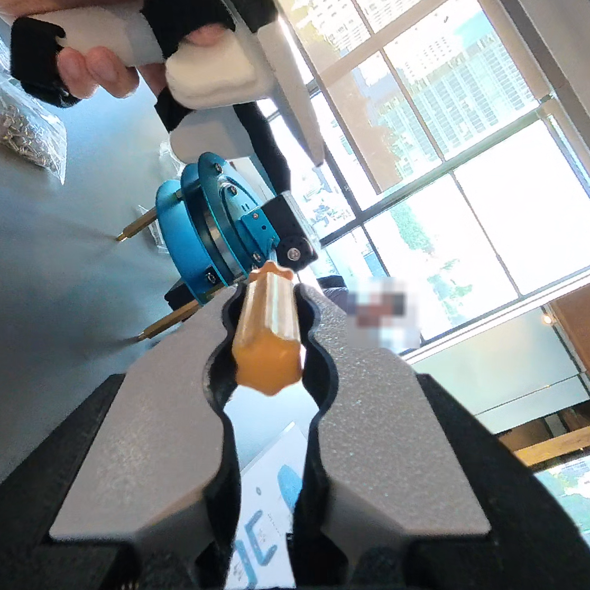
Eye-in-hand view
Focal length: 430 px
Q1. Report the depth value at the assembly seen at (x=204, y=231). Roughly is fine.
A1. Estimated at 20 cm.

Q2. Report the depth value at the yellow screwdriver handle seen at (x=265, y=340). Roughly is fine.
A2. Estimated at 10 cm.

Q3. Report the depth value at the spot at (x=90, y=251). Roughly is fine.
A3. Estimated at 23 cm.

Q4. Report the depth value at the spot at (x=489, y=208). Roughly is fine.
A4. Estimated at 342 cm.

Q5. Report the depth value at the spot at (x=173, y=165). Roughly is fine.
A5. Estimated at 40 cm.

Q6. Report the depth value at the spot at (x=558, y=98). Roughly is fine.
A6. Estimated at 308 cm.

